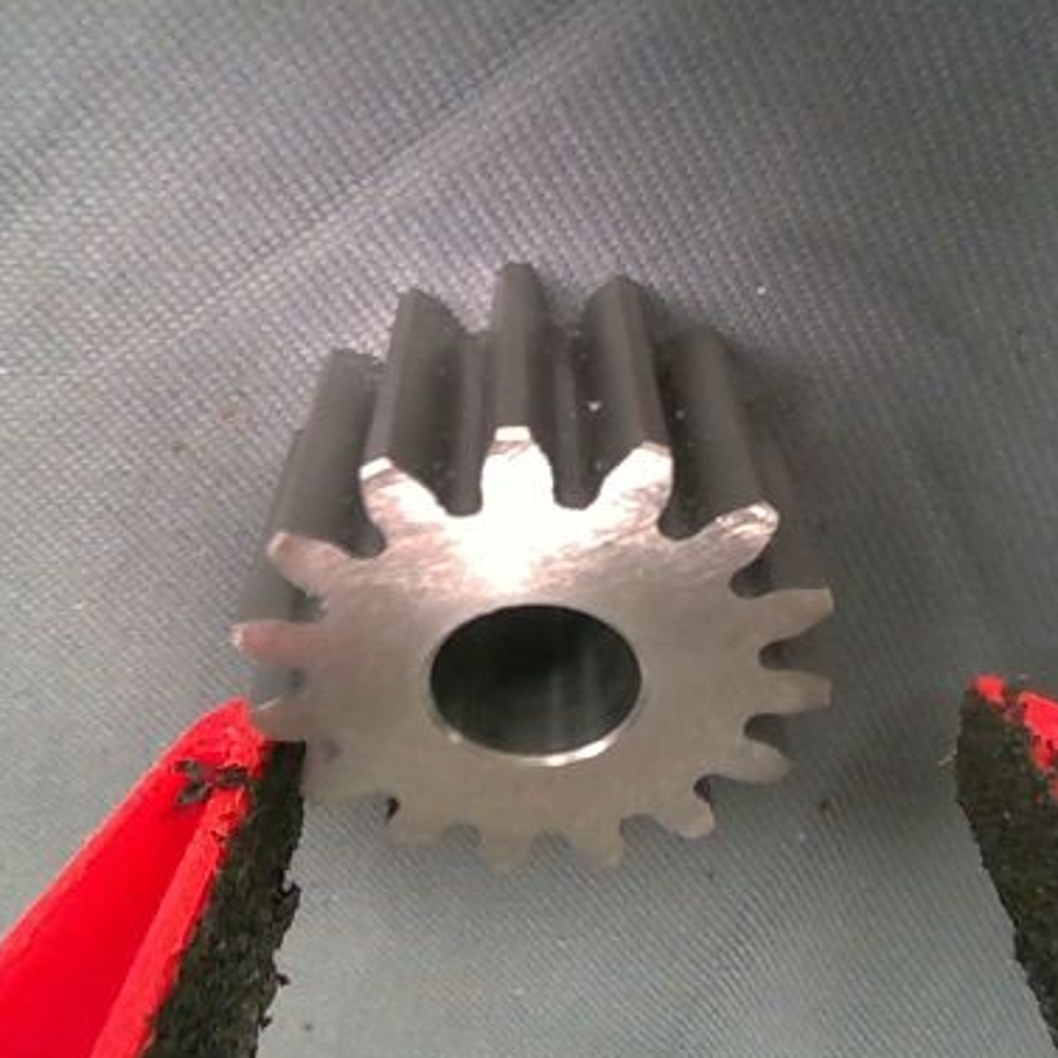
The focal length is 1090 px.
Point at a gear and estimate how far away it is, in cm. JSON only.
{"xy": [534, 590], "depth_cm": 7.0}
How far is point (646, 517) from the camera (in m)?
0.067
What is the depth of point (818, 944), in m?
0.130
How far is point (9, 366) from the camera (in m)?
0.087
